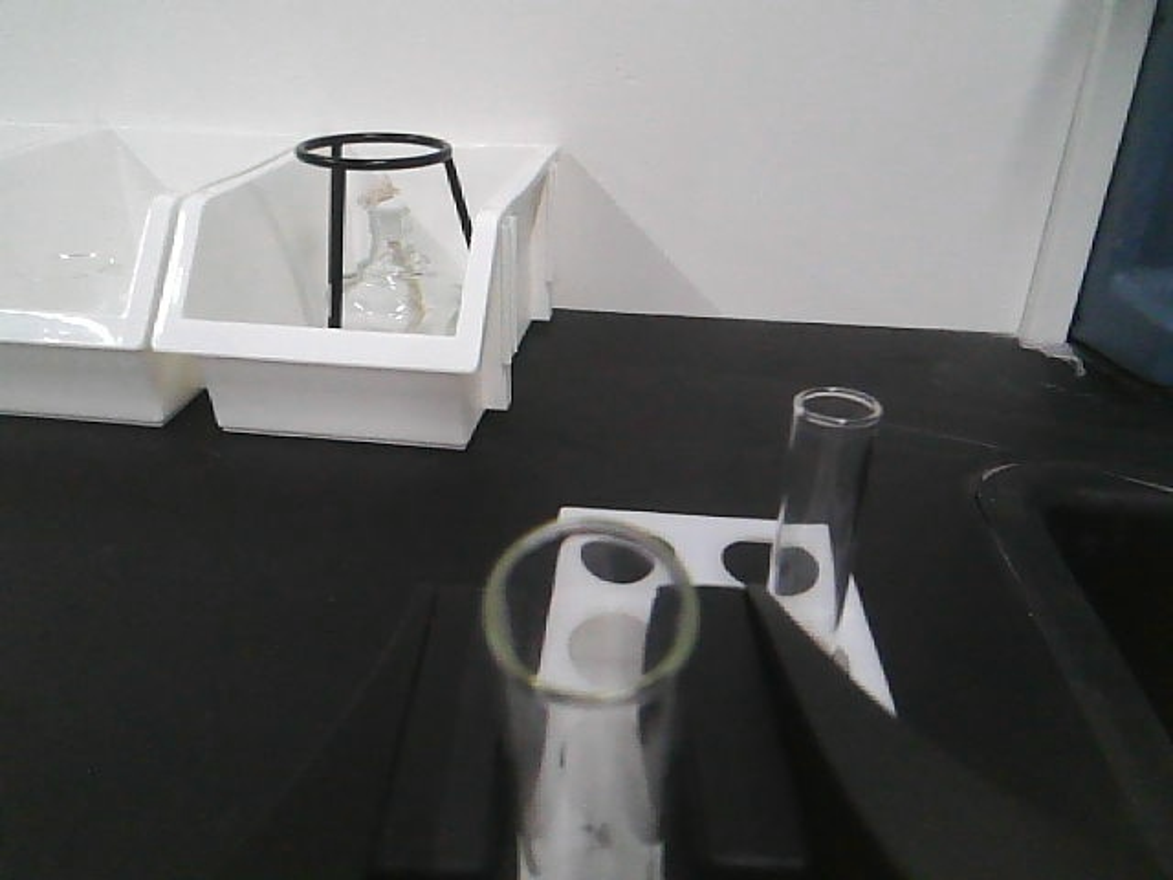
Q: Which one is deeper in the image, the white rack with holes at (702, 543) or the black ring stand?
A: black ring stand
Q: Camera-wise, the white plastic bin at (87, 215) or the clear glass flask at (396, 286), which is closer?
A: clear glass flask
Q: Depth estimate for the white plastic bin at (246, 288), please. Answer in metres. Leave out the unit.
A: 0.485
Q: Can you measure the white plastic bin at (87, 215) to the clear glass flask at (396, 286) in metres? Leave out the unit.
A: 0.237
